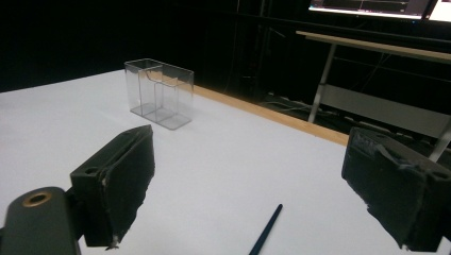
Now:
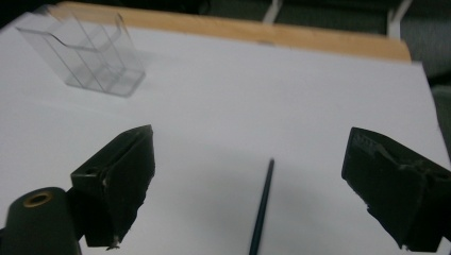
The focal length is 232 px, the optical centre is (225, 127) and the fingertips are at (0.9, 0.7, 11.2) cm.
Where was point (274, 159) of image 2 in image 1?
[283, 204]
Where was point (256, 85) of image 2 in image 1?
[279, 150]
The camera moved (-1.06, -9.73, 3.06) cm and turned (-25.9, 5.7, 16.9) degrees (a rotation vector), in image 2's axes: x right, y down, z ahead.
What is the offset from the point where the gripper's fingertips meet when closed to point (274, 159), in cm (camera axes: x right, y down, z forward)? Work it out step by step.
Match in image 1: (283, 204)
Lens distortion: small
Without the rotation = (283, 204) rotated by (25.9, -5.7, -16.9) degrees = (261, 81)
Disparity in y = 81 - 159 = -78 px
Pixels from centre = 81 - 127 = -46 px
Depth = (focal length * move down - pixels from centre * move ahead) / disparity = (232 * (-9.73) - (-46) * 3.06) / (-78) = (-2257.36 - (-140.76)) / (-78) = -2116.6 / (-78) = 27.1 cm
Right of the camera ≈ 5.9 cm
Down from the camera ≈ 3.8 cm
From the fingertips = (right, down, depth) - fingertips = (5.9, 3.8, 27.1) - (0.9, 0.7, 11.2) = (5.0, 3.1, 15.9) cm
If I closed now, would that point be between the fingertips? no
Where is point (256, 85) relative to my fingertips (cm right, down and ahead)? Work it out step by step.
Match in image 1: (279, 150)
Lens distortion: small
Without the rotation = (279, 150) rotated by (25.9, -5.7, -16.9) degrees = (247, 29)
Disparity in y = 29 - 85 = -56 px
Pixels from centre = 29 - 127 = -98 px
Depth = (focal length * move down - pixels from centre * move ahead) / disparity = (232 * (-9.73) - (-98) * 3.06) / (-56) = (-2257.36 - (-299.88)) / (-56) = -1957.48 / (-56) = 35.0 cm
Right of the camera = (x - centre x) * depth / focal length = (256 - 225) * 35.0 / 232 = 4.7 cm
Down from the camera = (y - centre y) * depth / focal length = (85 - 127) * 35.0 / 232 = -6.3 cm
From the fingertips = (right, down, depth) - fingertips = (4.7, -6.3, 35.0) - (0.9, 0.7, 11.2) = (3.8, -7.0, 23.8) cm
If I closed now, would that point be between the fingertips? no
